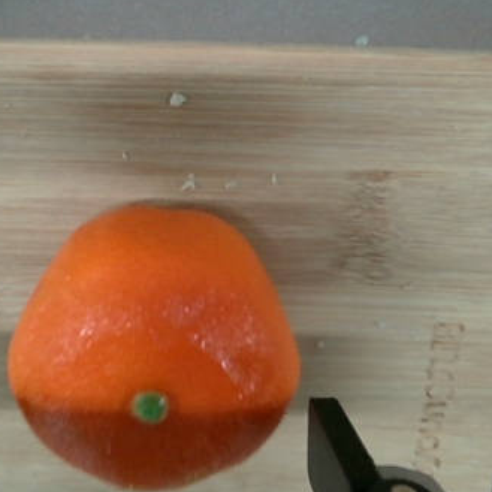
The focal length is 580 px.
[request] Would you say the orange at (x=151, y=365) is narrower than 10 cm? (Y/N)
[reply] Y
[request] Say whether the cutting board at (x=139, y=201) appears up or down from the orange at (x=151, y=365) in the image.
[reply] up
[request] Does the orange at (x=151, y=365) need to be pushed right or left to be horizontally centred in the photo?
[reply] right
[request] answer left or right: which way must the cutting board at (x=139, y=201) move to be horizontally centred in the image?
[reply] right
